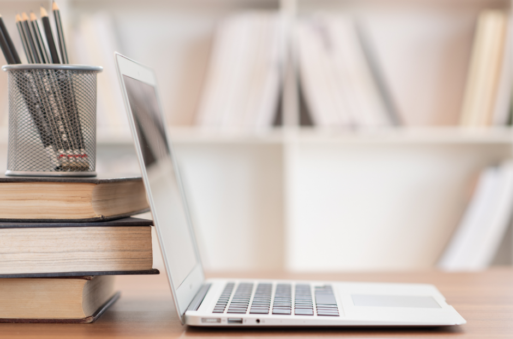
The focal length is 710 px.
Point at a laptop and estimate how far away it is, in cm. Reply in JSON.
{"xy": [245, 291], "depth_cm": 64.0}
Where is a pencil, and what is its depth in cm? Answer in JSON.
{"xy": [49, 36], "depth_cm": 60.4}
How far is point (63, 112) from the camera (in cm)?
59.6
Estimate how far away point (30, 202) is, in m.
0.587
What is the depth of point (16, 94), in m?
0.604
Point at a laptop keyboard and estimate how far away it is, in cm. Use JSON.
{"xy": [277, 300], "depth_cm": 60.3}
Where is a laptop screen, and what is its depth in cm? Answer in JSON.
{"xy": [162, 180], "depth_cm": 62.3}
